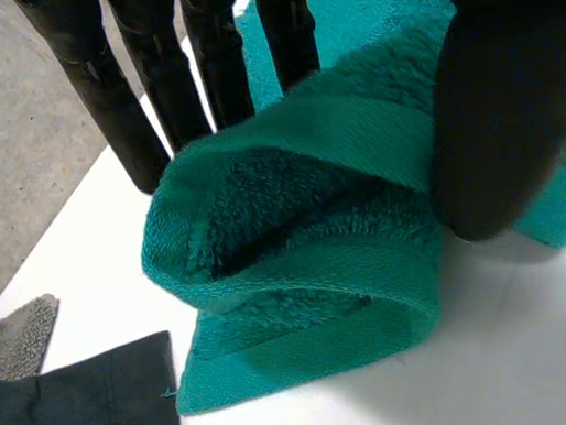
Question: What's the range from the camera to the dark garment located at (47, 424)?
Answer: roughly 194 millimeters

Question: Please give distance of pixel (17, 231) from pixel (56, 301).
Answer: roughly 242 millimeters

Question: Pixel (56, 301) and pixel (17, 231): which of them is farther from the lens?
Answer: pixel (17, 231)

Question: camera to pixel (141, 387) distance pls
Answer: roughly 190 millimeters

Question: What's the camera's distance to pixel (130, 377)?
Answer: roughly 197 millimeters

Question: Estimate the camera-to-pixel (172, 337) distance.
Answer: roughly 209 millimeters

